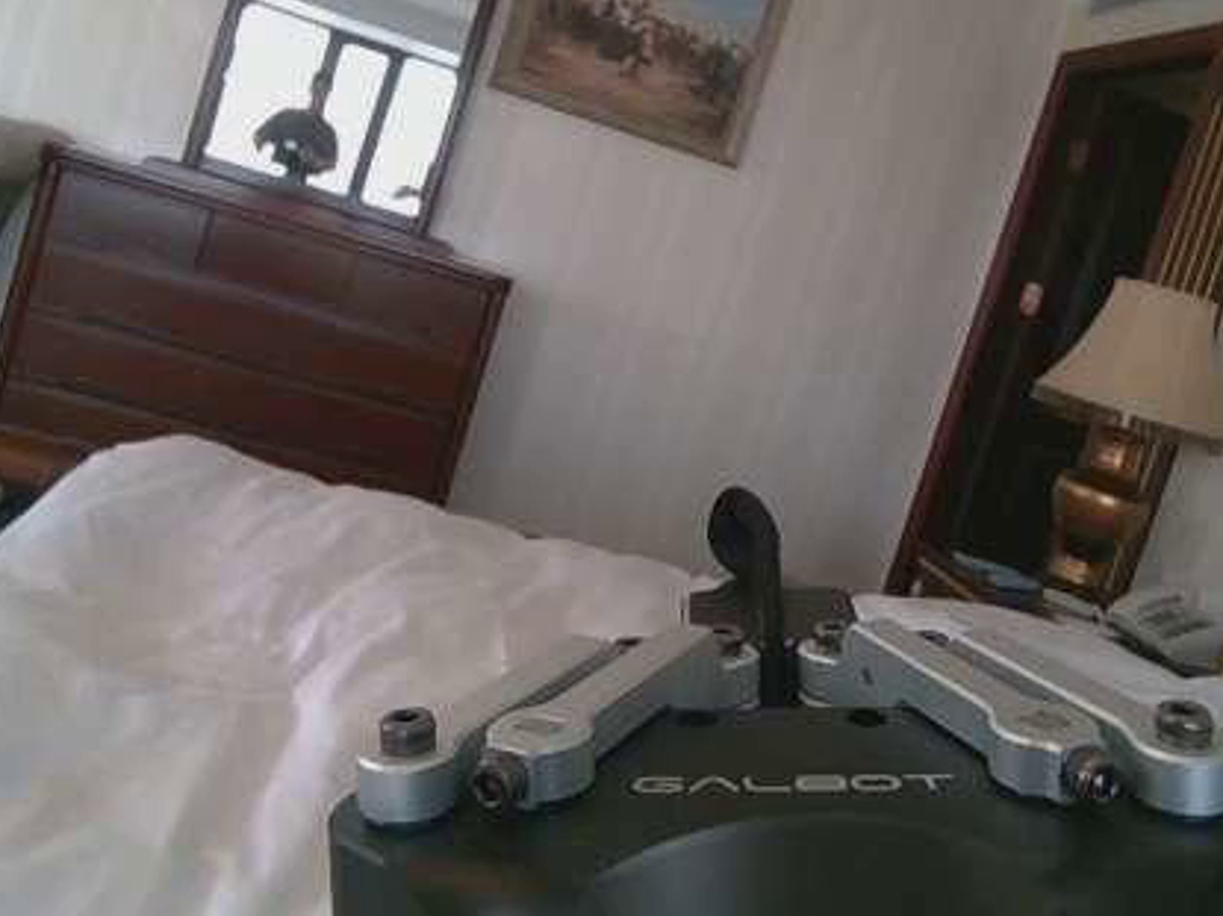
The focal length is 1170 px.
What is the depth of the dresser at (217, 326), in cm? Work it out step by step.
True size ≈ 113.2 cm
Opposite edges: (16, 274), (476, 393)
Apparent size = √((476 - 16)² + (393 - 274)²) = 475 px
Depth = focal length · true size / apparent size = 1170 · 113.2 / 475 = 278.8 cm
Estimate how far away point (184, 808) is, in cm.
72.9
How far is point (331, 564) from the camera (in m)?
1.249
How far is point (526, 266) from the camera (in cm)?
356.3
